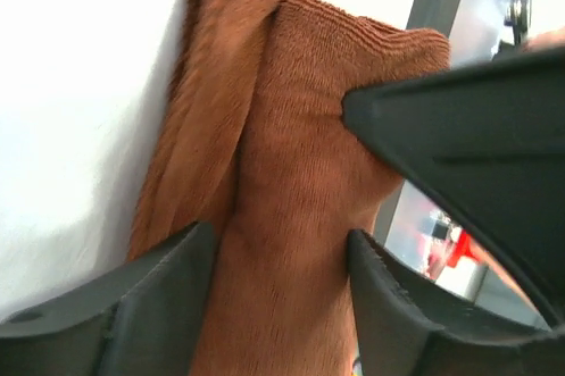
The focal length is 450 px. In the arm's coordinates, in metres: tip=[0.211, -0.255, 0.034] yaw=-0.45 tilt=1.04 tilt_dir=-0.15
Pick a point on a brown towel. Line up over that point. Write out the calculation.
Brown towel: at (256, 157)
Going straight down, the gripper lands at: (276, 236)
Gap right in the picture ~ 0.006 m (as if seen from straight overhead; perspective puts the point's pixel left of the landing spot)
Gap up in the picture ~ 0.024 m
Picture right, in the arm's axes = (cos(yaw), sin(yaw)) = (cos(-0.45), sin(-0.45)) = (0.900, -0.435)
Picture up, in the arm's axes = (-sin(yaw), cos(yaw)) = (0.435, 0.900)
Move = gap right * picture right + gap up * picture up = 0.006 * (0.900, -0.435) + 0.024 * (0.435, 0.900) = (0.016, 0.019) m
Goal = tip + move = (0.211, -0.255) + (0.016, 0.019) = (0.227, -0.236) m
Length of the move = sqrt(0.016**2 + 0.019**2) = 0.025 m
Lined up already (within 0.02 m)? 0.025 >= 0.02, so no
